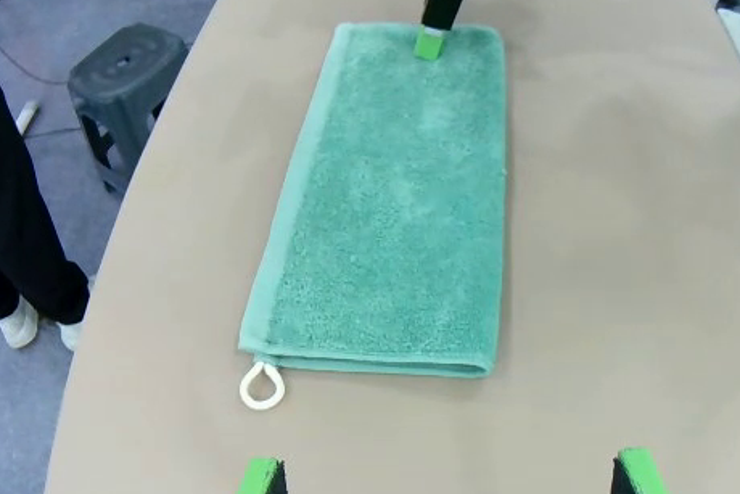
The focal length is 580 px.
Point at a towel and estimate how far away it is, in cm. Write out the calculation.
Position in the image: (394, 208)
Edge pixels: (281, 193), (503, 203)
Size in the image = sqrt((503 - 281)^2 + (203 - 193)^2) = 222 px
Real size ≈ 17.2 cm
Distance = focal length * real size / size in the image = 580 * 17.2 / 222 = 44.9 cm
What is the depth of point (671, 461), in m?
0.360
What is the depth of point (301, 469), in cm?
34.6
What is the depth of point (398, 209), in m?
0.437
